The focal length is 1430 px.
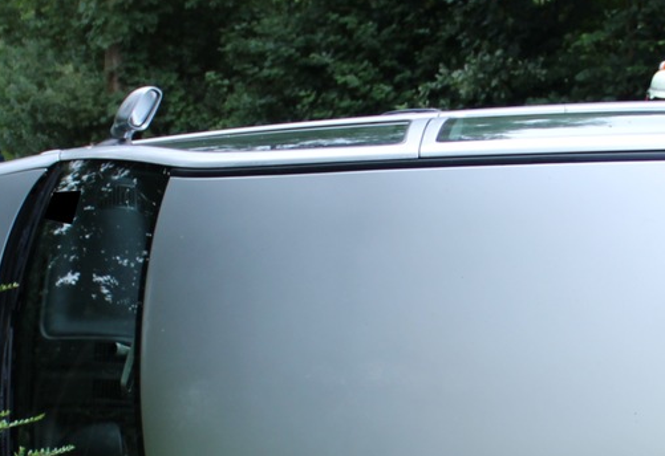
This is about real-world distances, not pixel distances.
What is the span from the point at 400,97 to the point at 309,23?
74.2 inches

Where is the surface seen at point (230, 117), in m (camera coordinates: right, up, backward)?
(-1.49, 1.62, -21.09)

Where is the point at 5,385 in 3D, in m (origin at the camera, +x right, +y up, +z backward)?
(-0.99, -0.48, -4.42)

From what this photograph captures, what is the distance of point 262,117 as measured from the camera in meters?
20.6

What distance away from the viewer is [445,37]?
18550 mm

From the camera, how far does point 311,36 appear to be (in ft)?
65.7

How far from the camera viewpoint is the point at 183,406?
397cm

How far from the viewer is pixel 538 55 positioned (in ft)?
58.3

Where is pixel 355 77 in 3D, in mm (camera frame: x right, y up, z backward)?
(313, 2034, -19313)

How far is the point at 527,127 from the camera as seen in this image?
4.20 m

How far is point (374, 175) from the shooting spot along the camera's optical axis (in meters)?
3.94

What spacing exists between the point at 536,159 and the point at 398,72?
15.6 meters

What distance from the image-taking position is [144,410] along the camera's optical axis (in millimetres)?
4036

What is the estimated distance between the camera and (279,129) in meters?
4.71

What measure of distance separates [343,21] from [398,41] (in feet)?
2.85
